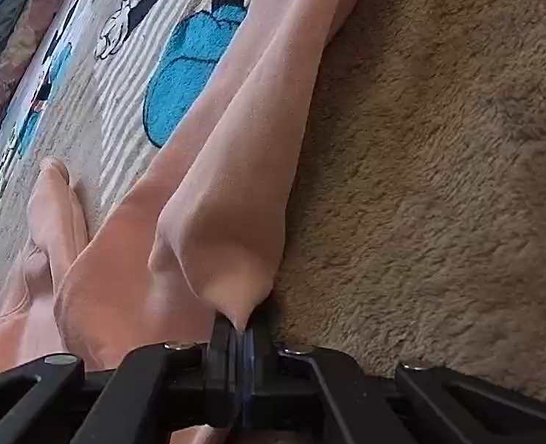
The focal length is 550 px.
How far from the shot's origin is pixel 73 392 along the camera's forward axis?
0.262 feet

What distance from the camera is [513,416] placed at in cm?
7.2

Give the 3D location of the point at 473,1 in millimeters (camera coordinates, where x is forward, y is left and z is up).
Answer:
(118, -49, 52)

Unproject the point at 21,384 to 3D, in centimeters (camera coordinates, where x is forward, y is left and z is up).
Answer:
(7.7, 3.9, -2.6)

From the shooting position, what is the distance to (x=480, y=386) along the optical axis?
3.13 inches

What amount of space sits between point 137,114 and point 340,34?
183 mm

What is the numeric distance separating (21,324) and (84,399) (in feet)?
1.08

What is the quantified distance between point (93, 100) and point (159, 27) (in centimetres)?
12.3

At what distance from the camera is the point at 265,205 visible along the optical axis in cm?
13.1

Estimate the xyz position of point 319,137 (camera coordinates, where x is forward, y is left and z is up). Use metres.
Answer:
(0.152, -0.013, 0.023)

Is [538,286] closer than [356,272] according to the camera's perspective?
Yes

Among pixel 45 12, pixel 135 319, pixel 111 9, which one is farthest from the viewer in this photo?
pixel 45 12

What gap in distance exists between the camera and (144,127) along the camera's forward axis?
0.29 meters

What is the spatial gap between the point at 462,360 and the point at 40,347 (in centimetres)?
29.1

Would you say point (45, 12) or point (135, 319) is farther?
point (45, 12)

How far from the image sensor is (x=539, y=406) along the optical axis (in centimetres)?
7.3

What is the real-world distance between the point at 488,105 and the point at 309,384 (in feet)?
0.22

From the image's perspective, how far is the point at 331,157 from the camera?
143 mm

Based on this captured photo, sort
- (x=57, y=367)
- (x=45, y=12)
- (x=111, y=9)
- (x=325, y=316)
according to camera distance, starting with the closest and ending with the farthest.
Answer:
(x=57, y=367) < (x=325, y=316) < (x=111, y=9) < (x=45, y=12)

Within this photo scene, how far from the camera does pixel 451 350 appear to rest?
99 mm

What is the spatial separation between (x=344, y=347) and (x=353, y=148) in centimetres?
5.0

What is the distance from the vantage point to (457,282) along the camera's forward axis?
102 millimetres

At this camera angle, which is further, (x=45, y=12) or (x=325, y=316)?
(x=45, y=12)
